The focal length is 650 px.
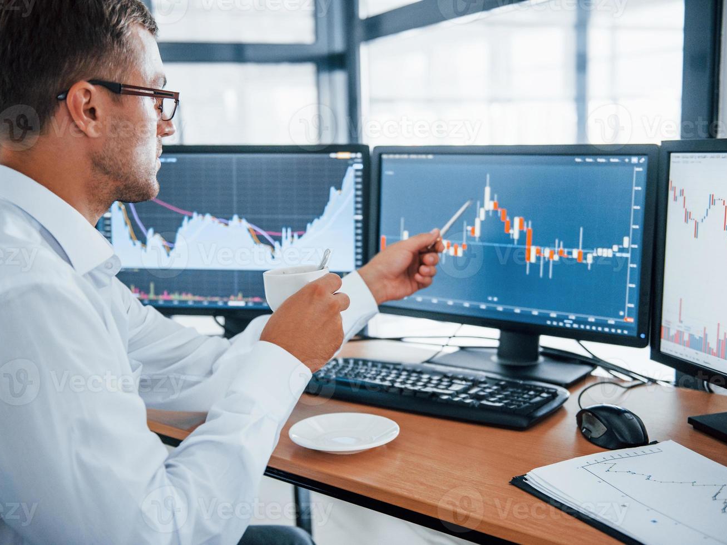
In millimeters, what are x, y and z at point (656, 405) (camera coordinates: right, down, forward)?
(539, 245, 1198)

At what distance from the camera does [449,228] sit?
1433 millimetres

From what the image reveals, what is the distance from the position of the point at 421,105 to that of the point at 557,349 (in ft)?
3.47

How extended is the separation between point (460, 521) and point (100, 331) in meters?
0.51

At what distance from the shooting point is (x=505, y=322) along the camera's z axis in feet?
4.52

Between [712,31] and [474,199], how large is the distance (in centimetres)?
57

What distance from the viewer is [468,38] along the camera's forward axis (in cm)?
203

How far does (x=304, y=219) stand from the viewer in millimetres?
1561

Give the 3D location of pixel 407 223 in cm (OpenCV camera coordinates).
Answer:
(10, -11, 149)

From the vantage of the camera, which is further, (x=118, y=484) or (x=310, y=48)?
(x=310, y=48)

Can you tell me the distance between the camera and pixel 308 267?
1.09m

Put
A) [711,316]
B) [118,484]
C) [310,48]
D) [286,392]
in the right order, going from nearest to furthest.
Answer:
[118,484]
[286,392]
[711,316]
[310,48]

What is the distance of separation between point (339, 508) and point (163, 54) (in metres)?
1.61

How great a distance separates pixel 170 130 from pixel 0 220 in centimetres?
36

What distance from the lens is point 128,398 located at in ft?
2.53

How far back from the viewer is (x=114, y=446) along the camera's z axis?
0.72 m

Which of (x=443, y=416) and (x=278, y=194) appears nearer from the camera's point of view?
(x=443, y=416)

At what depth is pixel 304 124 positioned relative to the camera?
2398 millimetres

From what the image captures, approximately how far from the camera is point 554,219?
130 centimetres

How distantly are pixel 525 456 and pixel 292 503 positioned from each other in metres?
1.39

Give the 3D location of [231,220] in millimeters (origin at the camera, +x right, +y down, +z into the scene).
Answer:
(-322, -126, 1578)

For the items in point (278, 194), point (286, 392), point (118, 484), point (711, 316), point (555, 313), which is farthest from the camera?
point (278, 194)

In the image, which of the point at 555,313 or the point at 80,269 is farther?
the point at 555,313
